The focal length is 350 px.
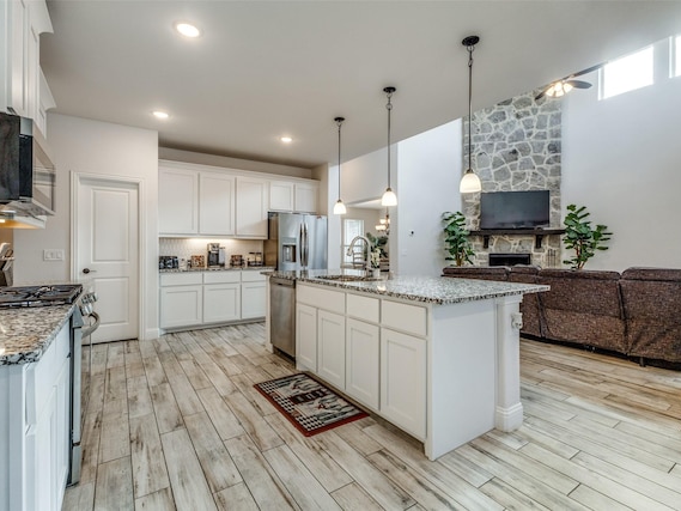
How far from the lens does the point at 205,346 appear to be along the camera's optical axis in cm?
414

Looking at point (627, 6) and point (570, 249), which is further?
point (570, 249)

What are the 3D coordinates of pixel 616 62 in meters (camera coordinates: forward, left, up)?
(6.57, -5.32, 3.70)

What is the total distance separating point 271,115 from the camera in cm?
394

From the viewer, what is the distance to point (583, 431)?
2.16 m

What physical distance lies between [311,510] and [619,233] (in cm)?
725

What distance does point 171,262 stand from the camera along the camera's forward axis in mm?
4883

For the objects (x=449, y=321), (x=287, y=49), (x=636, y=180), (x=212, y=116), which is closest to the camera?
(x=449, y=321)

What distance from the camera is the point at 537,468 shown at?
181 centimetres

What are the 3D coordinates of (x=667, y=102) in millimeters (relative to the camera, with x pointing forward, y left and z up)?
(5839, -5605, 2626)

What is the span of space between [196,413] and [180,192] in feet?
11.1

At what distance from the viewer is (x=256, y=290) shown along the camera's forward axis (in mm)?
5265

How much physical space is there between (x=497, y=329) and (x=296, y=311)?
1847mm

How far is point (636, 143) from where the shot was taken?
242 inches

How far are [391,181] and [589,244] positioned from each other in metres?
3.93

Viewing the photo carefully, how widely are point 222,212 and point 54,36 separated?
287cm

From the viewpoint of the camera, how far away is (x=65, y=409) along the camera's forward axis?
1.59 metres

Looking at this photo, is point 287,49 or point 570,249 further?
point 570,249

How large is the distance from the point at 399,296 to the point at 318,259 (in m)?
3.71

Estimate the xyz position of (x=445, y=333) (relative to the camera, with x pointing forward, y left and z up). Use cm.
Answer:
(193, -59, -43)

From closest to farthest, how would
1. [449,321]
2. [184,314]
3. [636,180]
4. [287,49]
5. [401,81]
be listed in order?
[449,321]
[287,49]
[401,81]
[184,314]
[636,180]

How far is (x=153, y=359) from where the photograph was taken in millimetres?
3661

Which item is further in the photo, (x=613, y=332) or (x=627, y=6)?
(x=613, y=332)
